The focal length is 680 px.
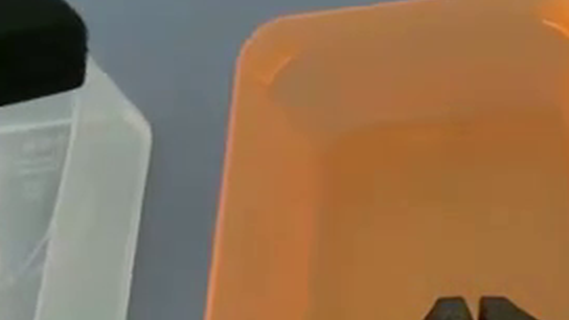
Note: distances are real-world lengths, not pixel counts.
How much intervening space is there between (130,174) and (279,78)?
0.322 ft

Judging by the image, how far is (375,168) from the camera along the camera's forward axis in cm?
29.7

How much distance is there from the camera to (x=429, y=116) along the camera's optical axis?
0.289m

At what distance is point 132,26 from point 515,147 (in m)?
0.225

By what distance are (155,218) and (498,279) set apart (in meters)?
0.165

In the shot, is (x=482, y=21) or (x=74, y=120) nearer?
(x=482, y=21)

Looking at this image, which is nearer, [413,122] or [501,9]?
[501,9]

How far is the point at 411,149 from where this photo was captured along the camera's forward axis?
29.3 centimetres

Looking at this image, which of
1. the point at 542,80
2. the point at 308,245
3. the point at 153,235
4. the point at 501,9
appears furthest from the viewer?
the point at 153,235

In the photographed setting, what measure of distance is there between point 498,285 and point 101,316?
6.55 inches

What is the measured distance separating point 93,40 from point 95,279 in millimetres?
159

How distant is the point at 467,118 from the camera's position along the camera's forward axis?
0.931ft

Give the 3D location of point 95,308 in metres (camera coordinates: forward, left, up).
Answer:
(0.296, 0.077, -0.063)

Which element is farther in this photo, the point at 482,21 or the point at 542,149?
the point at 542,149

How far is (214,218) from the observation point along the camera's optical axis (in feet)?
1.055

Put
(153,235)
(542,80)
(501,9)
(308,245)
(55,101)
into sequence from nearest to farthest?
(501,9) < (542,80) < (308,245) < (153,235) < (55,101)

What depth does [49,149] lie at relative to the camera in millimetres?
377

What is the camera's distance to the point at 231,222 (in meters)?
0.238

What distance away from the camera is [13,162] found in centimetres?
38.2

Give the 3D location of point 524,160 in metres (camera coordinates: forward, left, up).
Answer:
(0.269, -0.098, 0.000)

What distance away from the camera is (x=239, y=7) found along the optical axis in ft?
1.221

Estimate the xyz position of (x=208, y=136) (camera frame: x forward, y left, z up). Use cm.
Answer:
(34.4, 3.5, 1.0)
